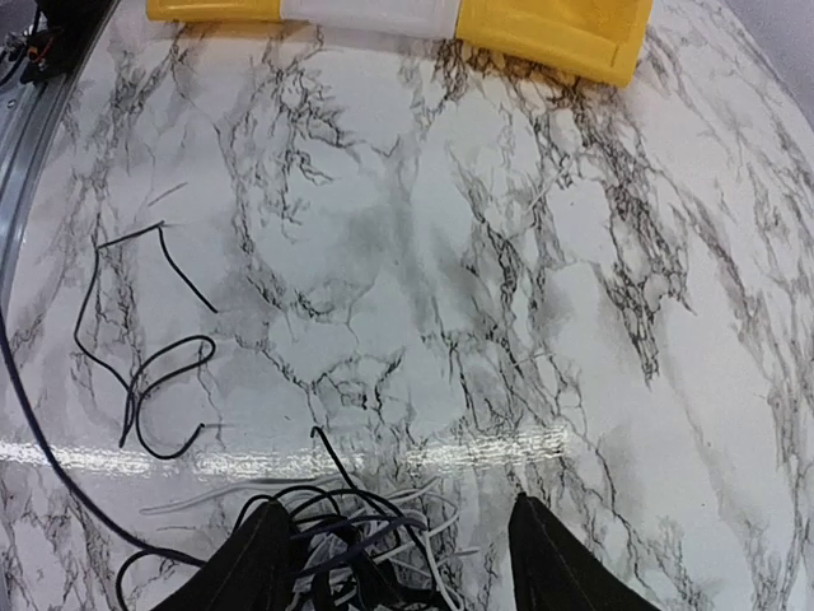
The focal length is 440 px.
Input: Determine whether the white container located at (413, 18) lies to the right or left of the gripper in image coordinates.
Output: right
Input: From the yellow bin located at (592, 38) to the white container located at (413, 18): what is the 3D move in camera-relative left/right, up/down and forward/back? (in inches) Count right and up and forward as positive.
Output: -4.5, +0.5, +0.5
